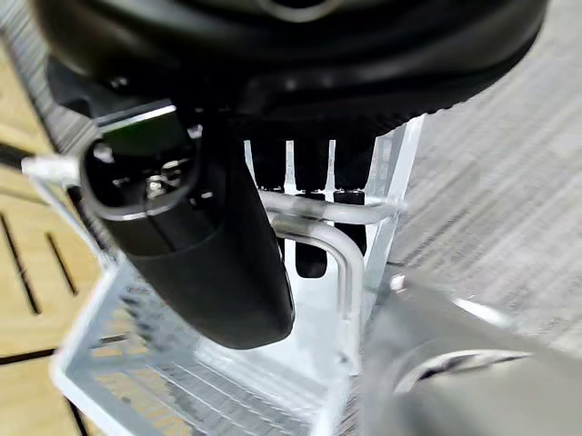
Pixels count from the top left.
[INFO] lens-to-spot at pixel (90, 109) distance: 5.2 centimeters
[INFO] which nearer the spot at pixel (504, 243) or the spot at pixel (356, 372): The spot at pixel (356, 372)
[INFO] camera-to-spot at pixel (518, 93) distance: 58.1 centimeters
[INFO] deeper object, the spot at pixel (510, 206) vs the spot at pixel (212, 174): The spot at pixel (510, 206)
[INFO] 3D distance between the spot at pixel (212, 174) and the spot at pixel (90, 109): 2.5 centimeters
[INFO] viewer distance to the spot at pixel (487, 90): 60.5 centimeters
